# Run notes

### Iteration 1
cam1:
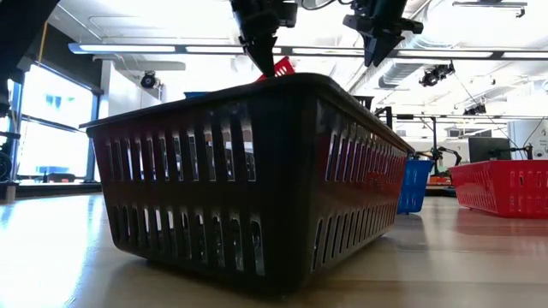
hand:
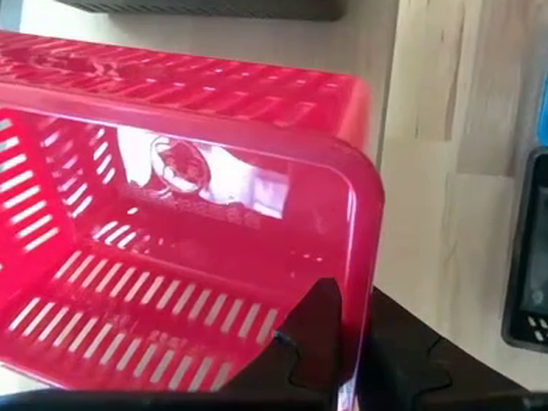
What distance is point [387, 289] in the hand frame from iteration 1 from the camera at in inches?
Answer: About 13 in.

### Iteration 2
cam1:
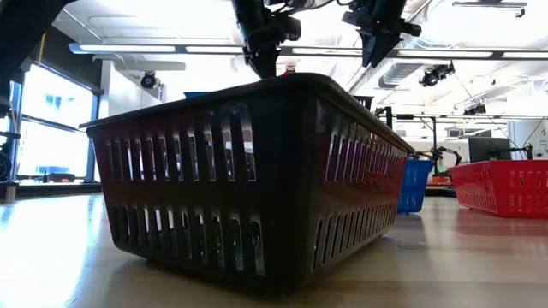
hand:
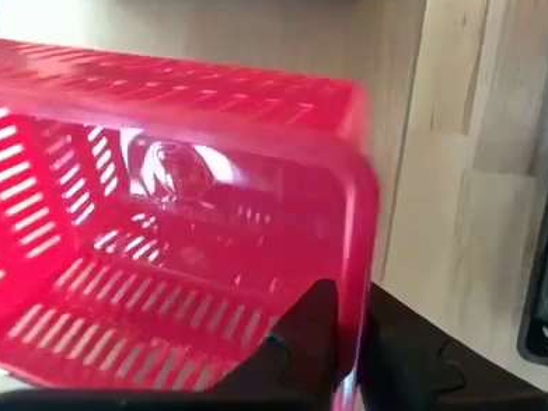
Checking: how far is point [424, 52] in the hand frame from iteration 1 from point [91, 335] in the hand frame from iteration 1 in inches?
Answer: About 11 in.
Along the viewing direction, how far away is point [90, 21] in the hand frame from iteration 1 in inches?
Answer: About 10 in.
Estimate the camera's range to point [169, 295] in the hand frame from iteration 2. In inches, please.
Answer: About 7 in.
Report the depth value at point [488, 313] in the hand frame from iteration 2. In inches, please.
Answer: About 11 in.
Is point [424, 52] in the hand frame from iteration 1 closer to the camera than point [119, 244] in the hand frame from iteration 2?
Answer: No.
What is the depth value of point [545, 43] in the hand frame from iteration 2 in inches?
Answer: About 11 in.
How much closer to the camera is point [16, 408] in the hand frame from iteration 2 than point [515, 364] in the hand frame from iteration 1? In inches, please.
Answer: 10 in.
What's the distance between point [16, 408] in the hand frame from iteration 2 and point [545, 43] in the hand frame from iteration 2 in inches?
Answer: About 13 in.
